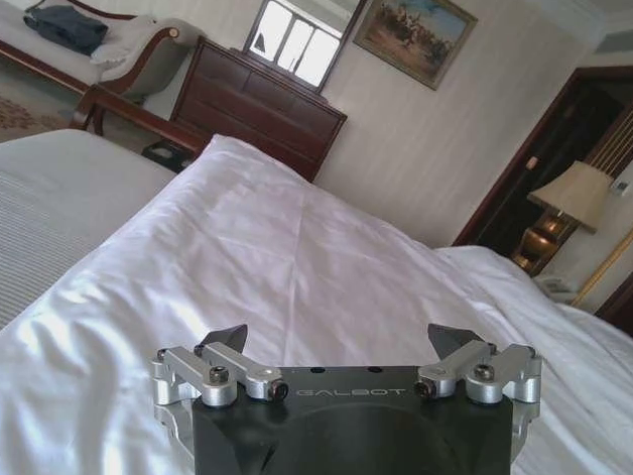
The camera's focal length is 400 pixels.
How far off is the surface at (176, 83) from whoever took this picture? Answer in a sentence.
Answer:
The range from the camera to the surface at (176, 83) is 318 cm.
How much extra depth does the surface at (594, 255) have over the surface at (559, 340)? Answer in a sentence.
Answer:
Along the optical axis, the surface at (594, 255) is offset behind the surface at (559, 340) by 120 cm.
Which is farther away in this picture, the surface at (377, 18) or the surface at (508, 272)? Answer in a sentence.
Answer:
Between the surface at (508, 272) and the surface at (377, 18), the one that lies farther from the camera is the surface at (377, 18).
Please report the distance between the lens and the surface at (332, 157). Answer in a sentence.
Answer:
The surface at (332, 157) lies at roughly 352 cm from the camera.
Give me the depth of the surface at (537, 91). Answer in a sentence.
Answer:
By my estimate, the surface at (537, 91) is 338 cm from the camera.
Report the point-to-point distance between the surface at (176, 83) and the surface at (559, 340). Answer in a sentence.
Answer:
Going straight from the surface at (176, 83) to the surface at (559, 340) covers 313 cm.
